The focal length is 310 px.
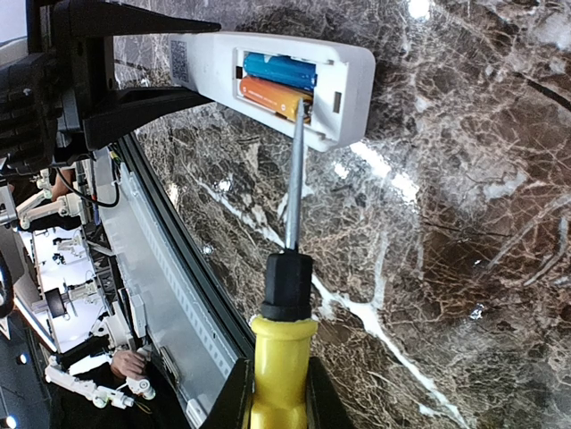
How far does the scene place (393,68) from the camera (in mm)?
93

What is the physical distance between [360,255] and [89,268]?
3.979 metres

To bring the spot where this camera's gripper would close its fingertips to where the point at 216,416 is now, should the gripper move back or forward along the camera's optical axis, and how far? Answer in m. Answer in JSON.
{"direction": "back", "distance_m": 0.035}

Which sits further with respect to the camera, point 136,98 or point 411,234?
point 136,98

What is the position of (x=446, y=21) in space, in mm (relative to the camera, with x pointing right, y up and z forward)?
(53, 61, 73)

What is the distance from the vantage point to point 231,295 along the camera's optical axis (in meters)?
0.237

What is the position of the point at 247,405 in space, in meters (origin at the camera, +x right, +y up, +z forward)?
(-0.007, -0.047, 0.066)

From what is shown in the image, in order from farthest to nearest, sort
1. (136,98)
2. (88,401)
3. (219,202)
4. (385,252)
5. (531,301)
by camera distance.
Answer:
1. (88,401)
2. (219,202)
3. (136,98)
4. (385,252)
5. (531,301)

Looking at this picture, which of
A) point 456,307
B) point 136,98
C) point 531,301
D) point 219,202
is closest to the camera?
point 531,301

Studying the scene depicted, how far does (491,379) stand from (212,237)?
0.676 feet

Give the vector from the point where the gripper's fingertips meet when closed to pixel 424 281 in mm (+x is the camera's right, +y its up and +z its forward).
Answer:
(56, 27, 12)

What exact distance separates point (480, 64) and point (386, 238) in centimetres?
7.2

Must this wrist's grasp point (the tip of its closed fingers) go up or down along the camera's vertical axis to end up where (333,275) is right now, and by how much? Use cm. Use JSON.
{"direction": "up", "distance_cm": 2.3}

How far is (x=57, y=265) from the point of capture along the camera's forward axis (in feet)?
10.271

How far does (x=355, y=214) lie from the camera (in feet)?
0.408

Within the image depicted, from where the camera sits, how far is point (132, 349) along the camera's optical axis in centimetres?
88.8

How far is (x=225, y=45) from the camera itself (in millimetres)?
120

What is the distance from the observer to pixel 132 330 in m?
0.854

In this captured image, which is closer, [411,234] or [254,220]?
[411,234]

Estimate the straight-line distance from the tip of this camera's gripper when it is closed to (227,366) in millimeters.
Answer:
229

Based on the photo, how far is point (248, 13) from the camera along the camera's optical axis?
0.140 m

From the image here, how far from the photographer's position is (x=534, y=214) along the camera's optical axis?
2.71 inches

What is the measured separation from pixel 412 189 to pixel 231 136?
0.379 ft

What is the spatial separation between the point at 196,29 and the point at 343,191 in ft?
0.364

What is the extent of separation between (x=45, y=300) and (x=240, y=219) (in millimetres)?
3893

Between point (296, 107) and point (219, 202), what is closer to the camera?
point (296, 107)

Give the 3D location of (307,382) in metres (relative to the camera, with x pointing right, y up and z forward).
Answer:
(0.008, -0.047, 0.077)
